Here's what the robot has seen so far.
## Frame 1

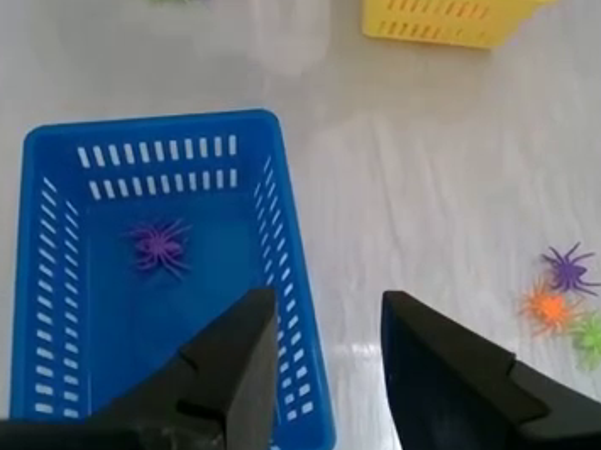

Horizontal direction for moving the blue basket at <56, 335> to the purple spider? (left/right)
right

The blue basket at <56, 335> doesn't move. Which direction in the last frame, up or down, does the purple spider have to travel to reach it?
down

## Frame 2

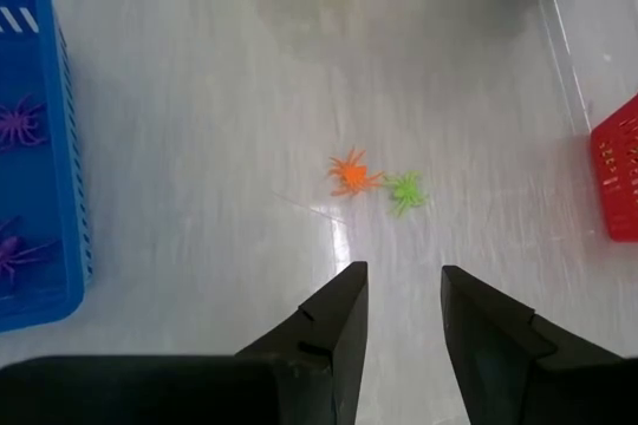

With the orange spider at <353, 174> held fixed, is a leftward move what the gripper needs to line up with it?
yes

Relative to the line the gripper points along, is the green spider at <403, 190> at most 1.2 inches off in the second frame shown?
yes

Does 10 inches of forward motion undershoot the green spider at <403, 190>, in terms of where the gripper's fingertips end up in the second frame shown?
no

